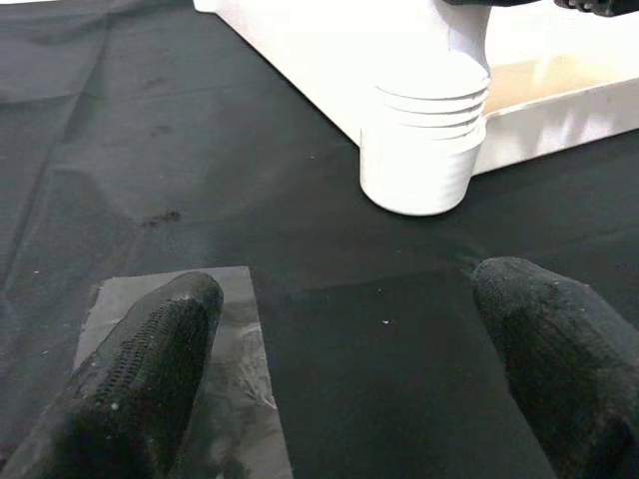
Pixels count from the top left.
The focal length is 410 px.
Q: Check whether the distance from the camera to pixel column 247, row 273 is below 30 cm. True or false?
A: true
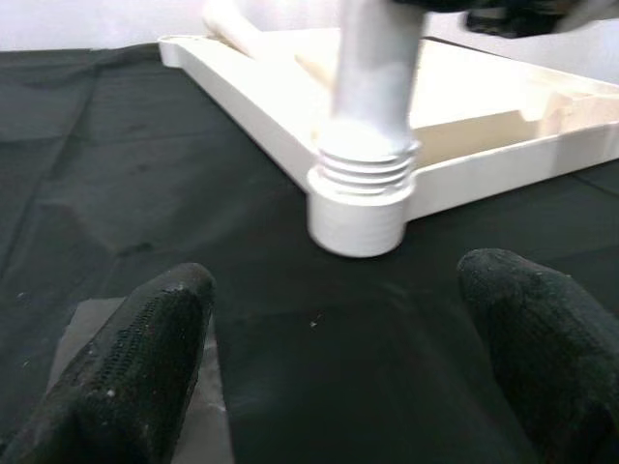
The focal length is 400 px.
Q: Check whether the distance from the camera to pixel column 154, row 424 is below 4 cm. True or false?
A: false
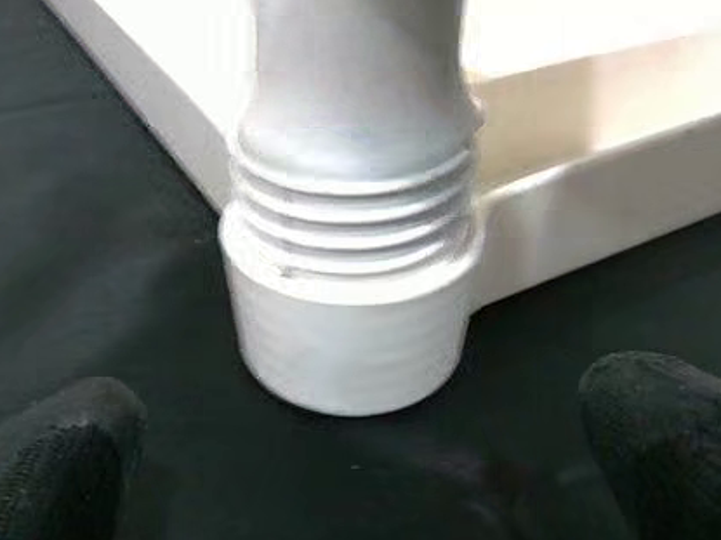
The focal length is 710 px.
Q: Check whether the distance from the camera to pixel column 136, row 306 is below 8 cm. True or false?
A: false
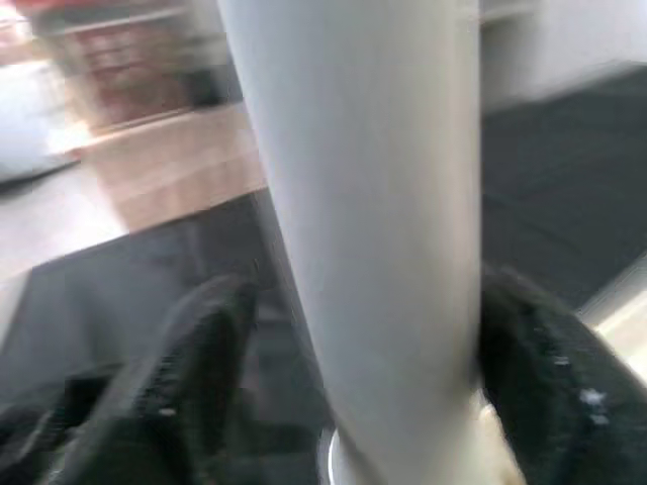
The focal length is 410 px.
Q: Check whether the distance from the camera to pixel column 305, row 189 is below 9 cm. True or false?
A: true
